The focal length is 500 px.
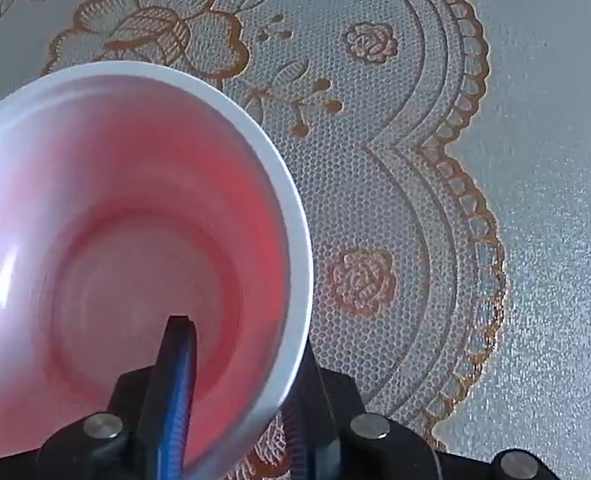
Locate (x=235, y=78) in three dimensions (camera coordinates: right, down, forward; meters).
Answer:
(-0.021, -0.058, 0.170)

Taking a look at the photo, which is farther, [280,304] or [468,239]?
[468,239]

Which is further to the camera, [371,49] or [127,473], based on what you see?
[371,49]

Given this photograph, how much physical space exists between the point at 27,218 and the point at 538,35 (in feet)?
0.641

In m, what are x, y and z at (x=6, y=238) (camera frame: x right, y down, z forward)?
(-0.090, 0.001, 0.137)

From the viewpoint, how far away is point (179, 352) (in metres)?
0.102

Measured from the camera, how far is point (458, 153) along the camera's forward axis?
0.154 m

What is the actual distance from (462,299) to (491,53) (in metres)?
0.091

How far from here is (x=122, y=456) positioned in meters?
0.074

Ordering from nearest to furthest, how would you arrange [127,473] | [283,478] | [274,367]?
[127,473] < [274,367] < [283,478]

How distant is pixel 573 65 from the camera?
0.160 m

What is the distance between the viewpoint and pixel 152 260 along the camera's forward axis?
148 millimetres

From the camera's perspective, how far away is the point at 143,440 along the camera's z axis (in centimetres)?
7.7

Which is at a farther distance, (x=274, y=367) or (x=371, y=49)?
(x=371, y=49)

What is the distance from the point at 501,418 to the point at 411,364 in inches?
1.29

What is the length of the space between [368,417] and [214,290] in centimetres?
6.8

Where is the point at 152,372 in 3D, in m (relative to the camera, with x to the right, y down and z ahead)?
(-0.029, 0.027, 0.096)

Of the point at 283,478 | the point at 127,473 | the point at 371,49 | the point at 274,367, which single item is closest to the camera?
the point at 127,473

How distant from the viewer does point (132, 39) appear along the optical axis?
18.2cm

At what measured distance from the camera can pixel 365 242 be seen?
14.9cm

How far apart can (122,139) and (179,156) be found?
18 millimetres

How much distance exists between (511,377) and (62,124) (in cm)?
14.9

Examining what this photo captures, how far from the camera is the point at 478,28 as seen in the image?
6.62 inches
